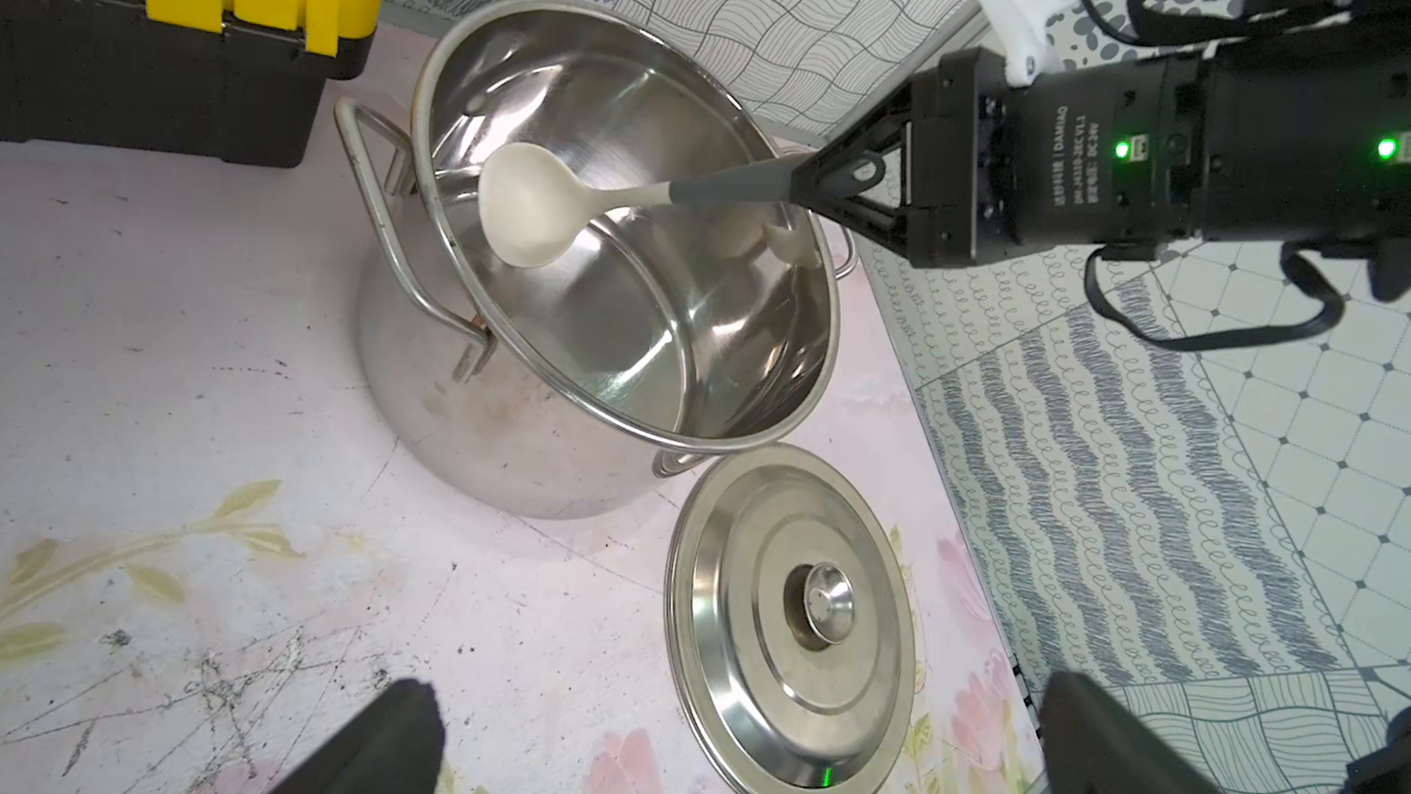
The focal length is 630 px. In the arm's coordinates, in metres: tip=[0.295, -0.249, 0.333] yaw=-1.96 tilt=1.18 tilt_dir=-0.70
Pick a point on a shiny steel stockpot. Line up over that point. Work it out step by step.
Shiny steel stockpot: at (535, 450)
Where the gripper would land: (352, 789)
Offset right in the image ~ 0.023 m
Offset up in the image ~ 0.131 m
Image right, in the arm's axes = (cos(yaw), sin(yaw)) = (cos(-1.96), sin(-1.96)) = (-0.379, -0.925)
Image up, in the arm's axes = (-sin(yaw), cos(yaw)) = (0.925, -0.379)
Move = offset right * image right + offset up * image up = 0.023 * (-0.379, -0.925) + 0.131 * (0.925, -0.379) = (0.112, -0.071) m
Goal = tip + move = (0.295, -0.249) + (0.112, -0.071) = (0.407, -0.320) m
Length of the move = sqrt(0.112**2 + (-0.071)**2) = 0.133 m
Lined up already (within 0.02 m)? 0.133 >= 0.02, so no
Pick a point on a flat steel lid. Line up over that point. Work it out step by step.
Flat steel lid: at (791, 633)
Where the gripper would land: (352, 789)
Offset right in the image ~ 0.272 m
Offset up in the image ~ 0.099 m
Image right, in the arm's axes = (cos(yaw), sin(yaw)) = (cos(-1.96), sin(-1.96)) = (-0.379, -0.925)
Image up, in the arm's axes = (-sin(yaw), cos(yaw)) = (0.925, -0.379)
Move = offset right * image right + offset up * image up = 0.272 * (-0.379, -0.925) + 0.099 * (0.925, -0.379) = (-0.012, -0.289) m
Goal = tip + move = (0.295, -0.249) + (-0.012, -0.289) = (0.283, -0.538) m
Length of the move = sqrt((-0.012)**2 + (-0.289)**2) = 0.289 m
Lined up already (within 0.02 m)? 0.289 >= 0.02, so no
